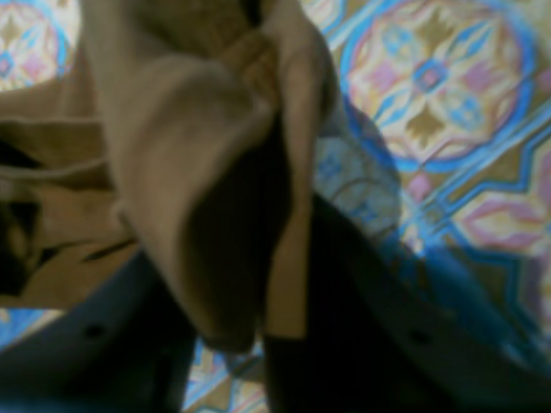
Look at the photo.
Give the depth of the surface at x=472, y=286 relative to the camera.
The surface at x=472, y=286 sits about 174 millimetres away.
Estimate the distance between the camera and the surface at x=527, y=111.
It's roughly 172 millimetres from the lens.
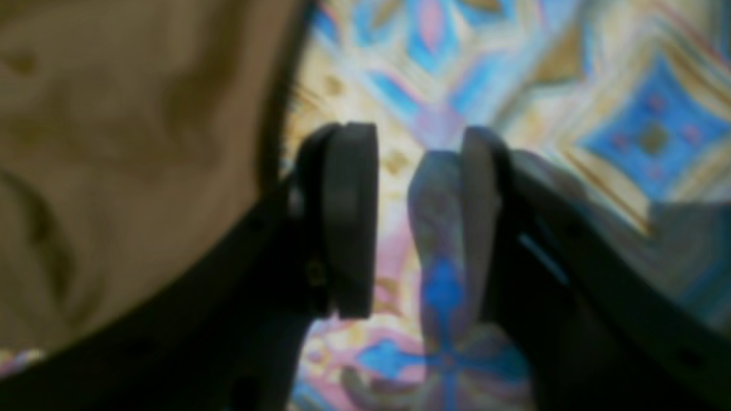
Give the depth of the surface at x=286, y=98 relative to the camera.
The surface at x=286, y=98 sits about 160 millimetres away.
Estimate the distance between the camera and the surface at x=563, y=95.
It's roughly 132 millimetres from the lens.
